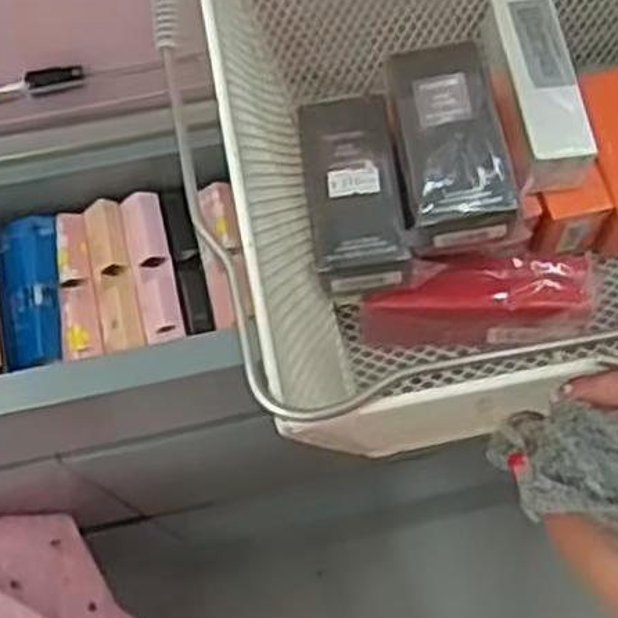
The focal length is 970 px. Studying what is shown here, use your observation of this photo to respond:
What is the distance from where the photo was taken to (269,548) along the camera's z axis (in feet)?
3.706

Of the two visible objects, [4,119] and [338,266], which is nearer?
[338,266]

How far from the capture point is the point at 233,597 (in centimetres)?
112.8

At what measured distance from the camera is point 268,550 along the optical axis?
112.9 centimetres

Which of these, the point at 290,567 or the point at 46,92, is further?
the point at 290,567

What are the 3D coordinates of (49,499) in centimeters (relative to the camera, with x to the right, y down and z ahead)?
(-18.0, 13.2, 69.0)

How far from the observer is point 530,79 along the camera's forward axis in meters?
0.431

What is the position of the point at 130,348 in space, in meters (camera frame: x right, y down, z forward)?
(-0.091, 0.020, 0.506)

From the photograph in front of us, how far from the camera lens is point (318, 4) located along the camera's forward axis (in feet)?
1.498

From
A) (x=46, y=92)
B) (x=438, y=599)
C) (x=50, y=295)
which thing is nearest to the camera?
(x=46, y=92)

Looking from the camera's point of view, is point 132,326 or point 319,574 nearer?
point 132,326

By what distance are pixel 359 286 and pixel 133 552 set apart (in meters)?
0.784

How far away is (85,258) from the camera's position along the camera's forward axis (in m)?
0.531

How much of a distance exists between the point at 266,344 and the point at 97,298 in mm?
247

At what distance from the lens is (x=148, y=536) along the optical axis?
3.664 feet

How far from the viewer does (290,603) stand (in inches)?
44.44

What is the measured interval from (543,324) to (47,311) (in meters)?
0.258

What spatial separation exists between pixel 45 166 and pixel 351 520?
694mm

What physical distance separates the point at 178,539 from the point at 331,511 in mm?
178

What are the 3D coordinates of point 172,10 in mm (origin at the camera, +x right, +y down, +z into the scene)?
(-50, -110, 359)

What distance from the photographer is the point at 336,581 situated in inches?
44.27

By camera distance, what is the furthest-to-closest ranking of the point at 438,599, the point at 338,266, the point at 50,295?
the point at 438,599
the point at 50,295
the point at 338,266
